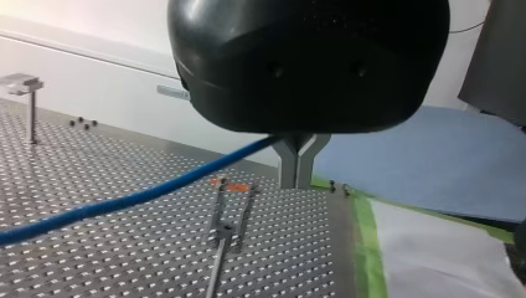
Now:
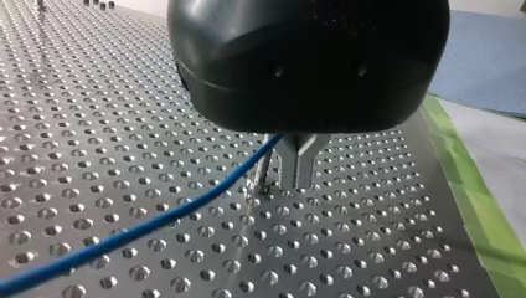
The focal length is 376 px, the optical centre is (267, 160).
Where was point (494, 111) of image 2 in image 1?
[422, 210]
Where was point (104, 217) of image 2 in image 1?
out of view
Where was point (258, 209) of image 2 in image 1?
out of view
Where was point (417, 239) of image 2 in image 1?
out of view
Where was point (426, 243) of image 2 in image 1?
out of view
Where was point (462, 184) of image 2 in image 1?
out of view
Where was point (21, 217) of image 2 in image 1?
out of view
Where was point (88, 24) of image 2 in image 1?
[73, 154]
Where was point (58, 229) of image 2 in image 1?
out of view
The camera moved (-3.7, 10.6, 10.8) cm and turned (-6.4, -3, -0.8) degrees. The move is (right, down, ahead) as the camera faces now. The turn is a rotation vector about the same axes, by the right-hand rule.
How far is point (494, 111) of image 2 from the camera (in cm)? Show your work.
Same point in image 1: (422, 210)
Lens distortion: small
Without the rotation = (422, 210) rotated by (6.4, 3, 0.8) degrees = (444, 171)
Shift in y = 171 − 111 = 60 px
Pixels from centre = 171 − 160 = 11 px
Depth = (focal length × move down − pixels from centre × move ahead) ÷ shift = (376 × 10.6 − 11 × 10.8) ÷ 60 = (3985.6 − 118.8) ÷ 60 = 3866.8 ÷ 60 = 64.4 cm
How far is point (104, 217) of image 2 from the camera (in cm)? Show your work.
Same point in image 1: out of view, so can't triangulate
Depth ≈ 20.4 cm
